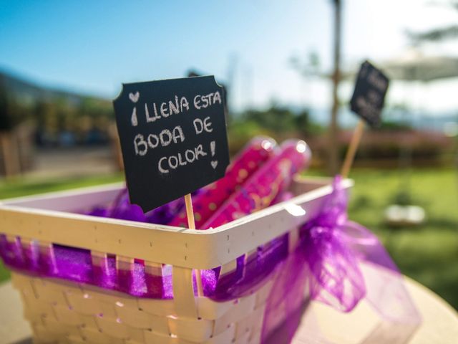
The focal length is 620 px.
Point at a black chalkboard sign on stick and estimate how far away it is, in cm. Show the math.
Position in the image: (171, 140)
Edge pixels: (173, 80), (199, 293)
Apparent size = √((199 − 173)² + (293 − 80)²) = 215 px
Physical size ≈ 13.1 cm
Depth = focal length × physical size ÷ apparent size = 620 × 13.1 ÷ 215 = 37.8 cm
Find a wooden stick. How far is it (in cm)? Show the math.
Position in the image: (193, 227)
Edge pixels: (187, 193), (200, 296)
Apparent size = √((200 − 187)² + (296 − 193)²) = 104 px
Physical size ≈ 6.5 cm
Depth = focal length × physical size ÷ apparent size = 620 × 6.5 ÷ 104 = 38.8 cm
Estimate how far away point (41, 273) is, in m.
0.451
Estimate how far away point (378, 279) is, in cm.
54.4
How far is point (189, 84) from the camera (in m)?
0.390
